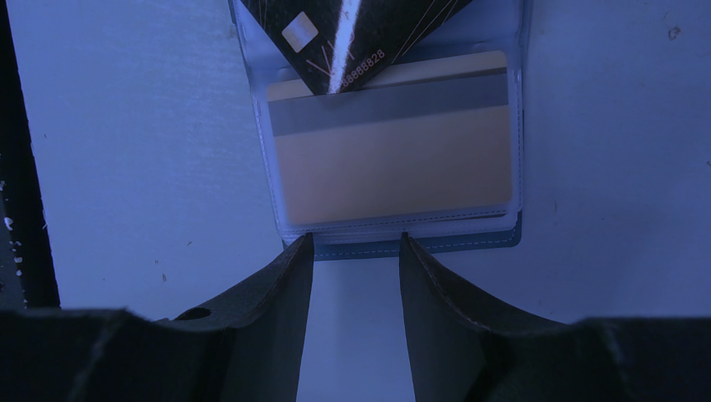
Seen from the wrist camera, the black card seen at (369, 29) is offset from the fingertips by 0.2 inches right.
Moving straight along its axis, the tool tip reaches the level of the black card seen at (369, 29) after 1.4 inches.
